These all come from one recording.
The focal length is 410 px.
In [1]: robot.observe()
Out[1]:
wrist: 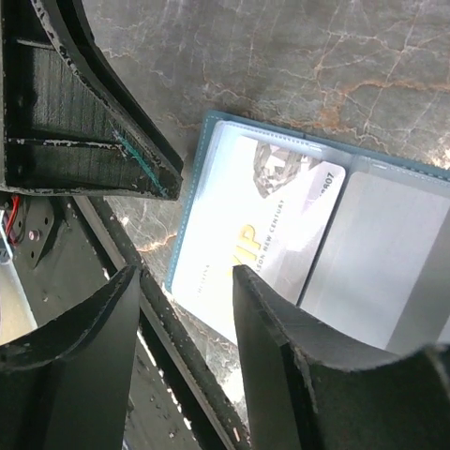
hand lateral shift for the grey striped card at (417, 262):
right by 7.9 centimetres
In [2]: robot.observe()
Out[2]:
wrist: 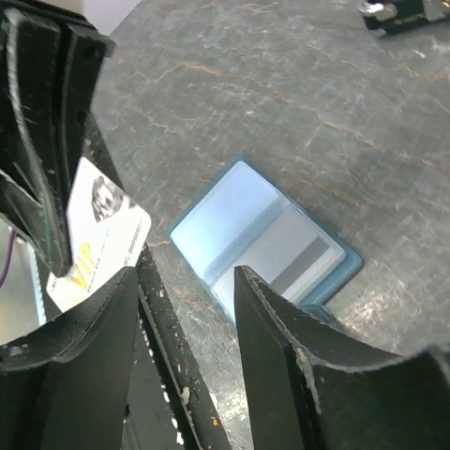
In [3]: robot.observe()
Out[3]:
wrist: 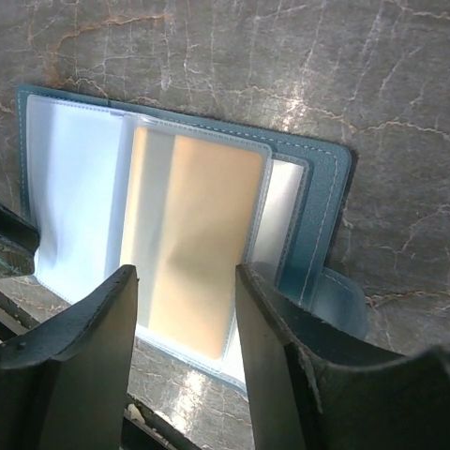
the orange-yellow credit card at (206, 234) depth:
16.2 centimetres
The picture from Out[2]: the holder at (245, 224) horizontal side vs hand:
right
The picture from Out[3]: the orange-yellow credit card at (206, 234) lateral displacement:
right by 0.8 centimetres
